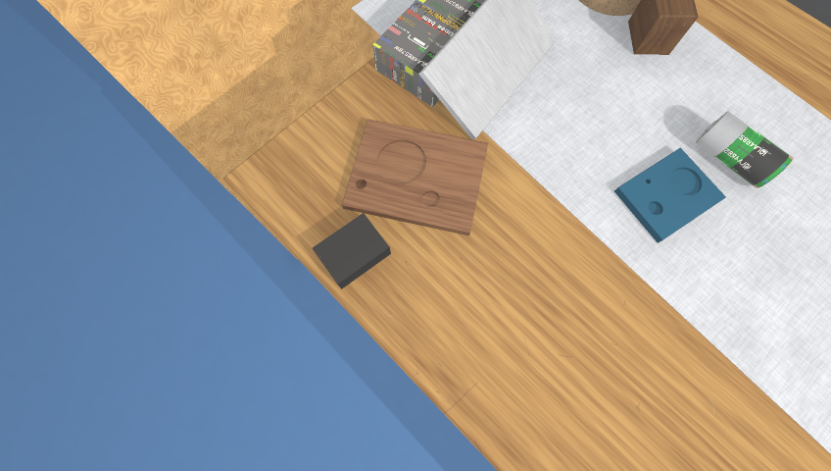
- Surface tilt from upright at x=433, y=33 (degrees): 90
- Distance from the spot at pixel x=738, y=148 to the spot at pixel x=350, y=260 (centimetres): 33
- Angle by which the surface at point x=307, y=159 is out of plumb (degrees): 90
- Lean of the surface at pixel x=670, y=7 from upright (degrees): 90
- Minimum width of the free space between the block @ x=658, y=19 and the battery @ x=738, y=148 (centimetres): 8
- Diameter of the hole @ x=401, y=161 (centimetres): 4
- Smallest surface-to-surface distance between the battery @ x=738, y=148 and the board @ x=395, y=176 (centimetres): 18
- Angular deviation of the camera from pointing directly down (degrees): 18
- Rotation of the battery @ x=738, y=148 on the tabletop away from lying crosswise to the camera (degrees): 46
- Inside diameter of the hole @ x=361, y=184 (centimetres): 1
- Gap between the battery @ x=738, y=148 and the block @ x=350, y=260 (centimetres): 28
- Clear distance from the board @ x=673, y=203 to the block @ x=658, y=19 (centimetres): 10
